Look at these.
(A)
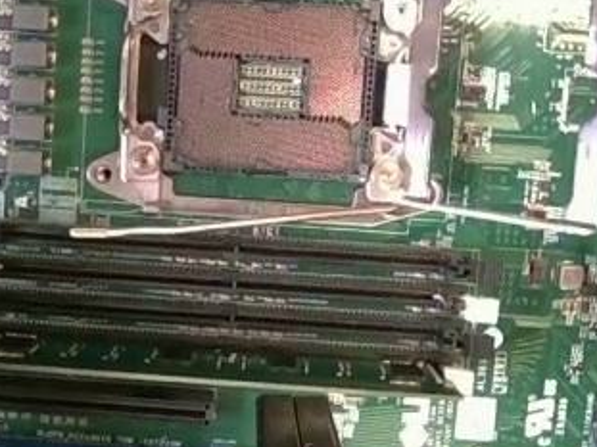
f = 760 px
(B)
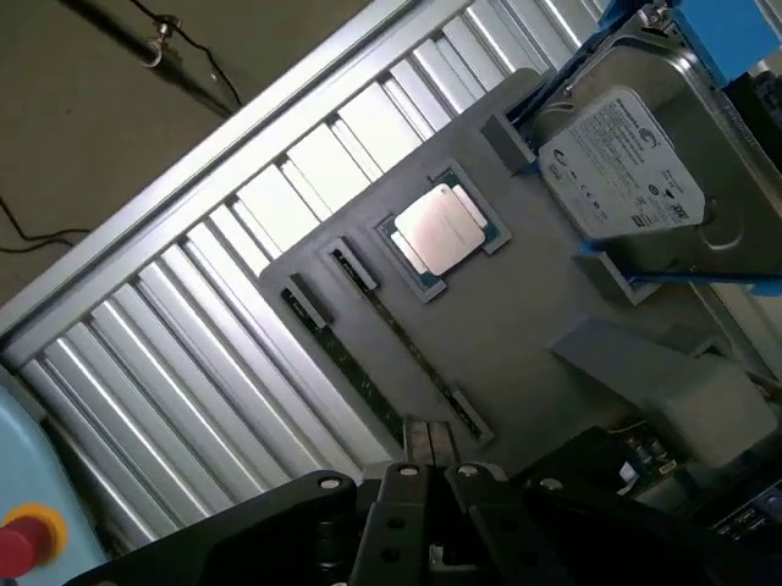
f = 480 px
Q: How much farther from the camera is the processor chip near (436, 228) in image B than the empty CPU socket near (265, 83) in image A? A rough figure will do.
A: 6 cm
